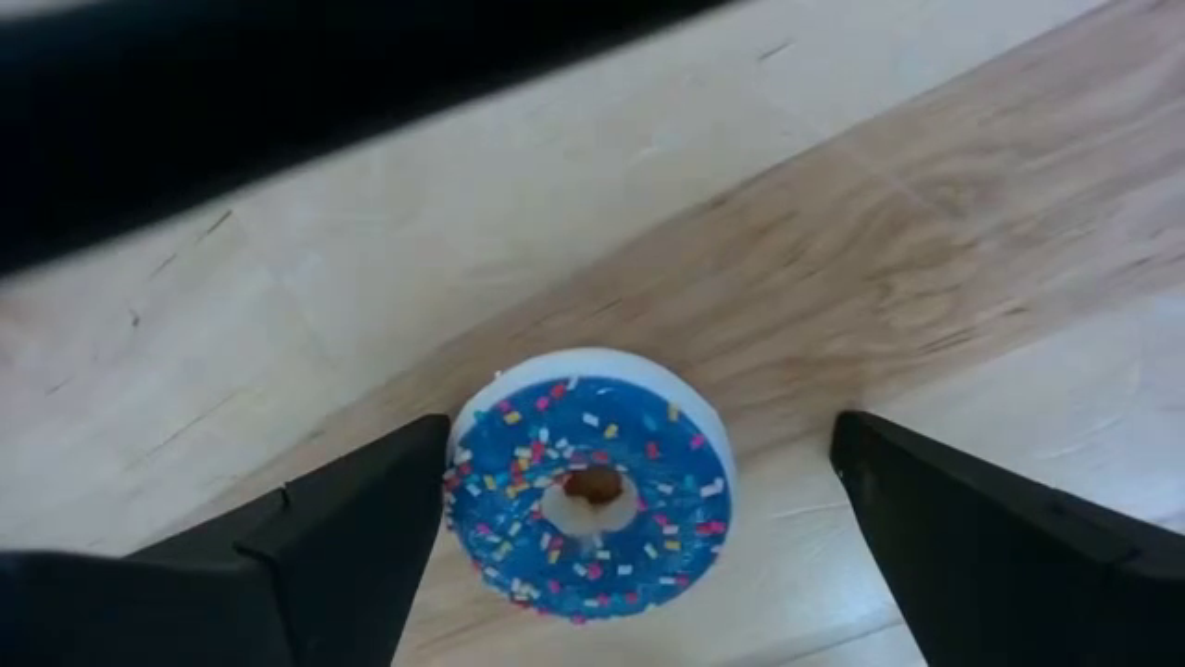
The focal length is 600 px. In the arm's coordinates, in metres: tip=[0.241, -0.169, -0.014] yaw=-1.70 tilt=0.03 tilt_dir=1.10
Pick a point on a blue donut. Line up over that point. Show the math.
Blue donut: at (569, 425)
Spot straight below the gripper: (652, 443)
Error right in the picture ≈ -0.014 m
Error up in the picture ≈ 0.011 m
Picture right, in the arm's axes = (cos(yaw), sin(yaw)) = (cos(-1.70), sin(-1.70)) = (-0.129, -0.992)
Picture up, in the arm's axes = (-sin(yaw), cos(yaw)) = (0.992, -0.129)
Move = error right · picture right + error up · picture up = -0.014 · (-0.129, -0.992) + 0.011 · (0.992, -0.129) = (0.013, 0.012) m
Target = tip + move = (0.241, -0.169) + (0.013, 0.012) = (0.254, -0.157) m
Distance to move = √(0.013² + 0.012²) = 0.018 m
Lined up before moving (within 0.02 m)? 0.018 < 0.02, so yes
